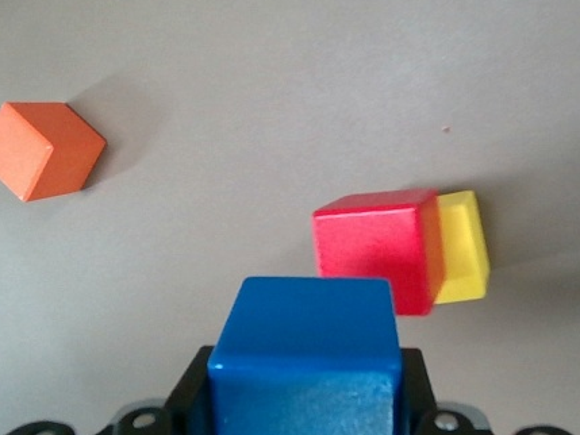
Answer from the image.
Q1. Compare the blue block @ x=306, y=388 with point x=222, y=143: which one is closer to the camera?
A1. The blue block @ x=306, y=388.

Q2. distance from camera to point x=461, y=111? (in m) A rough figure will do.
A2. 0.29 meters.

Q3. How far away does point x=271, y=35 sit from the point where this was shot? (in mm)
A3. 329 millimeters.

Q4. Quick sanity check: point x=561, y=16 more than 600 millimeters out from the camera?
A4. No.

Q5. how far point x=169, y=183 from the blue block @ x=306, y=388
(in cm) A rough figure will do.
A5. 27 centimeters.

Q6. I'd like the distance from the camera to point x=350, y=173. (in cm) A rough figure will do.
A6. 33 centimeters.

